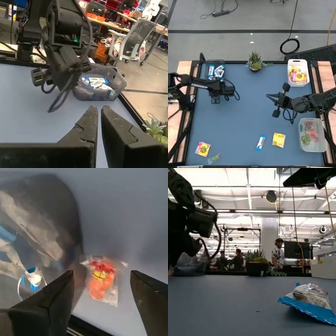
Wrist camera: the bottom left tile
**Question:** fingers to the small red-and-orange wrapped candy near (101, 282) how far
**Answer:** 1.5 cm from the fingertips.

